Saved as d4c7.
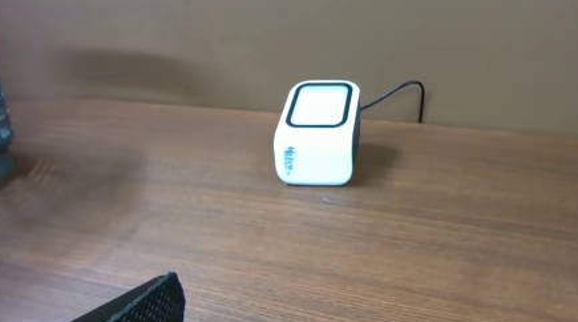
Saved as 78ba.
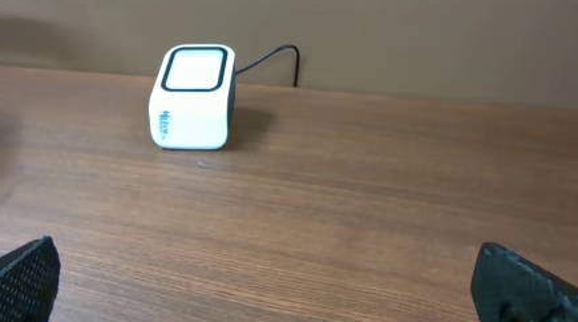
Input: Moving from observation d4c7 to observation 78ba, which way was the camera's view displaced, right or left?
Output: right
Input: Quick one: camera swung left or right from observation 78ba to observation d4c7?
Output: left
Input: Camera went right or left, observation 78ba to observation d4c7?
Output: left
